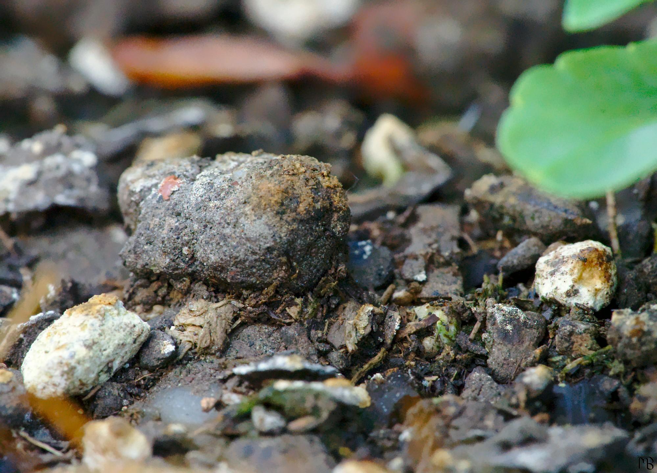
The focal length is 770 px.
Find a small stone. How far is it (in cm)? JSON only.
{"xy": [234, 219], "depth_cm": 8.4}
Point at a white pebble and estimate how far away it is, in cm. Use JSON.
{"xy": [83, 348], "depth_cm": 7.8}
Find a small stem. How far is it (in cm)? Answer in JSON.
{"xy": [612, 222], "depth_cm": 9.8}
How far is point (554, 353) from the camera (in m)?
0.084
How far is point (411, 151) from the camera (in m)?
0.129
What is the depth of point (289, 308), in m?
0.087
